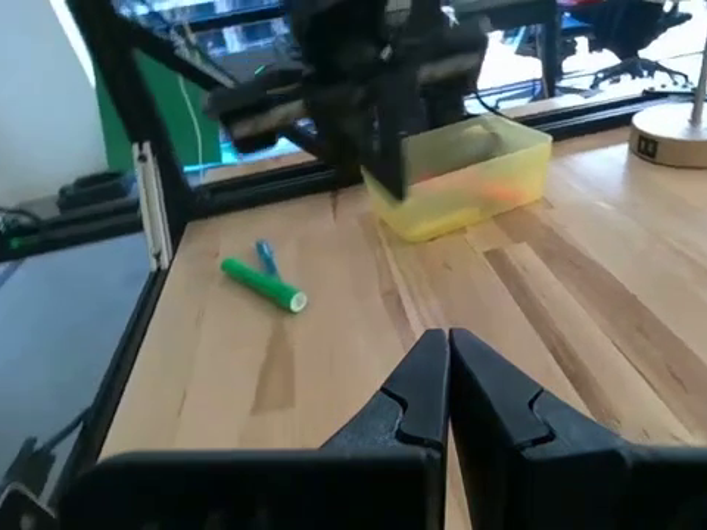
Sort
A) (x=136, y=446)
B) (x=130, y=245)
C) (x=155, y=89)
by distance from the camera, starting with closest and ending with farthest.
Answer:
(x=136, y=446)
(x=155, y=89)
(x=130, y=245)

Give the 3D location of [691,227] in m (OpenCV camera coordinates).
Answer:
(0.315, -0.035, 0.409)

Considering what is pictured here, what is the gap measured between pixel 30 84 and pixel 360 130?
367.9cm

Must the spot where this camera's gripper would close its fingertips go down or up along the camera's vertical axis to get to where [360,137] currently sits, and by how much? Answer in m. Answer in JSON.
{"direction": "up", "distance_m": 0.098}

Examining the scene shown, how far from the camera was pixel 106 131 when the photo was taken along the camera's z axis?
3.408 meters

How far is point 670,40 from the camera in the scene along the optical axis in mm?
3051

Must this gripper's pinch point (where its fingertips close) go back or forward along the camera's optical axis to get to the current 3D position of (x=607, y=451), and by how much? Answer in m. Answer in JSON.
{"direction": "back", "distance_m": 0.071}

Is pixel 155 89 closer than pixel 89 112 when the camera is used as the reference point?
Yes

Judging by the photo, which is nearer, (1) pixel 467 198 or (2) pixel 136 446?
(2) pixel 136 446

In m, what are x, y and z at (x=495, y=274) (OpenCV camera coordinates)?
(0.127, 0.009, 0.414)

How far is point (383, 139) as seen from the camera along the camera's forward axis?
0.297 meters

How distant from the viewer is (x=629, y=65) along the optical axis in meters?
3.061

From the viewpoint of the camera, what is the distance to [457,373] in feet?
0.274

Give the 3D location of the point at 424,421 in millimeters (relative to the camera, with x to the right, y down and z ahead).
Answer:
(10, 21, 63)

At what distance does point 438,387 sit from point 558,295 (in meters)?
0.337

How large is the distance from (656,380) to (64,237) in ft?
2.202

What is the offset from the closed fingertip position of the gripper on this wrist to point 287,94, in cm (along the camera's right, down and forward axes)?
(-6.3, -12.4, 19.4)

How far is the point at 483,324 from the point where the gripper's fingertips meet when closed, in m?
0.270

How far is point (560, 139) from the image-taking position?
2.082ft

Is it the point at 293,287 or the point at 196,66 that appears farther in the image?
the point at 196,66

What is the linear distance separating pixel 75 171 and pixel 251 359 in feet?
12.185

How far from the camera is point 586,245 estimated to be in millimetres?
420

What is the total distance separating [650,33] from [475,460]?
12.386 feet

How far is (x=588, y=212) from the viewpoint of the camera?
46.5cm

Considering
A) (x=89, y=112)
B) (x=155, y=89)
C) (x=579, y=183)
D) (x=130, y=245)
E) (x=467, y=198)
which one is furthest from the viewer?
(x=89, y=112)

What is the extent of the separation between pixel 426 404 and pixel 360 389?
0.909ft

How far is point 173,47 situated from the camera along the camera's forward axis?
0.536 metres
